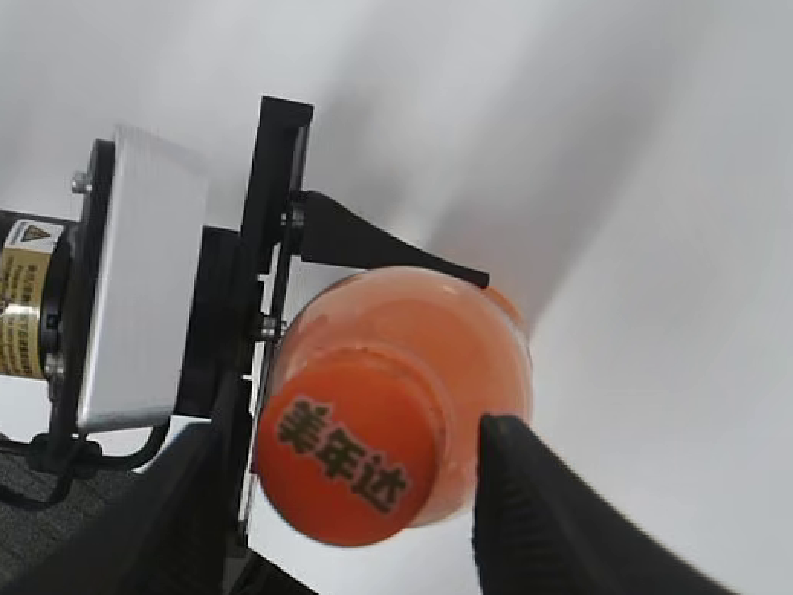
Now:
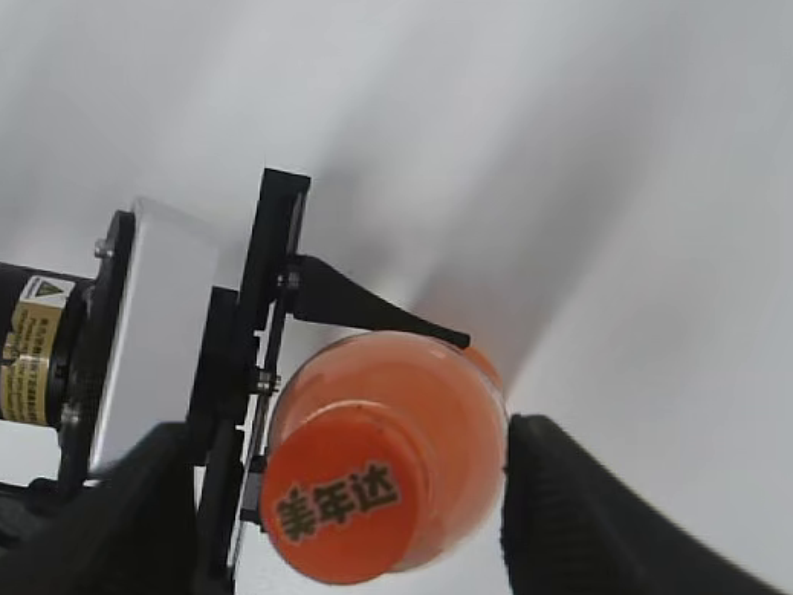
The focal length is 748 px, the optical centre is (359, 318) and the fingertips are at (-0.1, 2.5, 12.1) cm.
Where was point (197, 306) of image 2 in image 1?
[189, 247]
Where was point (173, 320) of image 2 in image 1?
[162, 262]
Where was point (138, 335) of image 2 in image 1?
[123, 279]
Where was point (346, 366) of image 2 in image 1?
[351, 306]
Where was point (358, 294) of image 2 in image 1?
[368, 232]
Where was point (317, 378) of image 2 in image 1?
[320, 320]
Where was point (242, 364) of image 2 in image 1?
[245, 310]
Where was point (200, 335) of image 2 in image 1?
[192, 279]
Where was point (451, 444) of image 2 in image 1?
[470, 389]
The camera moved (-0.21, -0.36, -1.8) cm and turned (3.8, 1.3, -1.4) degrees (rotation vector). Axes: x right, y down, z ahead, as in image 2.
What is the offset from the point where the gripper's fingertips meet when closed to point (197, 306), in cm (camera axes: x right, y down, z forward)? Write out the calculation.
Match in image 1: (189, 247)
Lens distortion: small
With the camera's turn undone = (189, 247) rotated by (-3.8, -1.3, 1.4) degrees = (173, 292)
Disparity in x = 173 - 197 = -24 px
Pixels from centre = 173 - 359 = -186 px
Depth = (focal length * move right - pixels from centre * move ahead) / disparity = (748 * (-0.21) - (-186) * (-1.8)) / (-24) = (-157.08 - 334.8) / (-24) = -491.88 / (-24) = 20.5 cm
Right of the camera = (x - centre x) * depth / focal length = (197 - 359) * 20.5 / 748 = -4.4 cm
Down from the camera = (y - centre y) * depth / focal length = (306 - 318) * 20.5 / 748 = -0.3 cm
Offset = (right, down, depth) - fingertips = (-4.4, -0.3, 20.5) - (-0.1, 2.5, 12.1) = (-4.3, -2.8, 8.4) cm
If I closed now, would that point be between the fingertips? no
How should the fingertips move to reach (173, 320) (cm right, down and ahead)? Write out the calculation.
Match in image 1: (162, 262)
Lens distortion: small
With the camera's turn undone = (162, 262) rotated by (-3.8, -1.3, 1.4) degrees = (145, 307)
Disparity in x = 145 - 173 = -28 px
Pixels from centre = 145 - 359 = -214 px
Depth = (focal length * move right - pixels from centre * move ahead) / disparity = (748 * (-0.21) - (-214) * (-1.8)) / (-28) = (-157.08 - 385.2) / (-28) = -542.28 / (-28) = 19.4 cm
Right of the camera = (x - centre x) * depth / focal length = (173 - 359) * 19.4 / 748 = -4.8 cm
Down from the camera = (y - centre y) * depth / focal length = (320 - 318) * 19.4 / 748 = 0.1 cm
Offset = (right, down, depth) - fingertips = (-4.8, 0.1, 19.4) - (-0.1, 2.5, 12.1) = (-4.7, -2.4, 7.3) cm
If I closed now, would that point be between the fingertips? no
